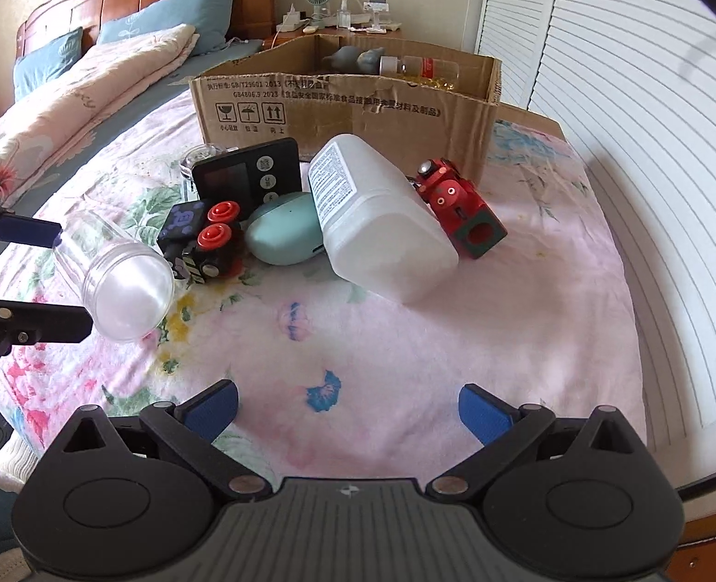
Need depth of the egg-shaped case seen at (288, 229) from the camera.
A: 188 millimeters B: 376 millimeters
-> A
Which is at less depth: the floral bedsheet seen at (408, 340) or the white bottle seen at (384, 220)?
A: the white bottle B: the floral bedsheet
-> A
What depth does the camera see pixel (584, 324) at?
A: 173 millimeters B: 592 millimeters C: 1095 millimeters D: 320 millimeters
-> A
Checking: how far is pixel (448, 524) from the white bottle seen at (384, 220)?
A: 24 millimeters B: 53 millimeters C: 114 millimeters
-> C
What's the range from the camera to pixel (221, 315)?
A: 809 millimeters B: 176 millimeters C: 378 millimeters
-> B
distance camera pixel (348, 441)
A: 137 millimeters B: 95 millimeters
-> A
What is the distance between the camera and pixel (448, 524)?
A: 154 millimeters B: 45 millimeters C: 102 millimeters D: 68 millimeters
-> B
